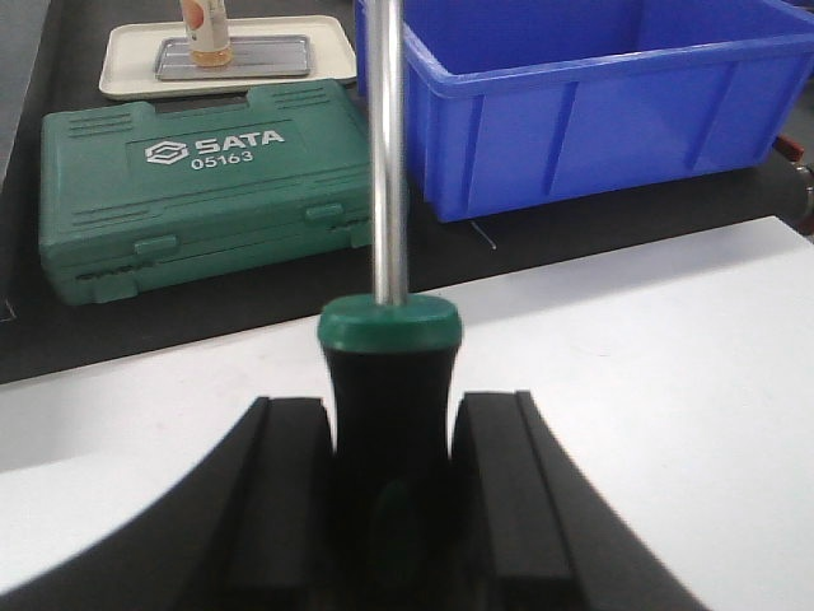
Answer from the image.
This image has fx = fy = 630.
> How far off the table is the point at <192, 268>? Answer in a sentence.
Measured up from the table, the point at <192, 268> is at 58 mm.
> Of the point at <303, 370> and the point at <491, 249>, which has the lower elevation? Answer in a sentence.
The one that's lower is the point at <303, 370>.
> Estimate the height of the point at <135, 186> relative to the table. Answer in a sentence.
The point at <135, 186> is 110 mm above the table.
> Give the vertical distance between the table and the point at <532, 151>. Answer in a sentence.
The point at <532, 151> is 117 mm above the table.
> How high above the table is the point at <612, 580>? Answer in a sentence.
The point at <612, 580> is 388 mm above the table.
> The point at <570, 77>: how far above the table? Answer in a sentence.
Measured up from the table, the point at <570, 77> is at 201 mm.
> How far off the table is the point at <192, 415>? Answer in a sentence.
The point at <192, 415> is 0 mm above the table.
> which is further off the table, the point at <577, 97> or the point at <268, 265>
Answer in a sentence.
The one that's higher is the point at <577, 97>.
